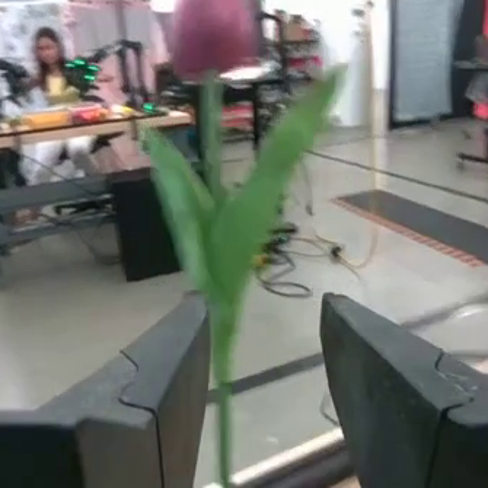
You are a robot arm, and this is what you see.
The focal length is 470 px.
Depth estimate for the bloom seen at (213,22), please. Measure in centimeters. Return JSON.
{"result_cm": 16.3}

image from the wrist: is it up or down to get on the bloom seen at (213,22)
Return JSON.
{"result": "up"}

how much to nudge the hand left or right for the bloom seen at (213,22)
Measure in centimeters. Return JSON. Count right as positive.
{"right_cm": -1.4}

